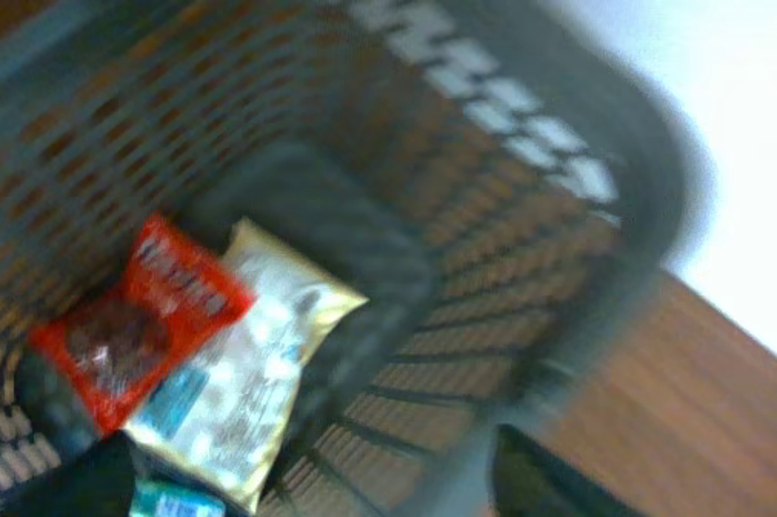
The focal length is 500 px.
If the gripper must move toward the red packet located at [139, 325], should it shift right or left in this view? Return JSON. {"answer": "left"}
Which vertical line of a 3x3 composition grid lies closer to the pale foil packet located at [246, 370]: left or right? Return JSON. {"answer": "left"}
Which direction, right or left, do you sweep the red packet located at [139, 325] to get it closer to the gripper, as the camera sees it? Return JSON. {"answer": "right"}
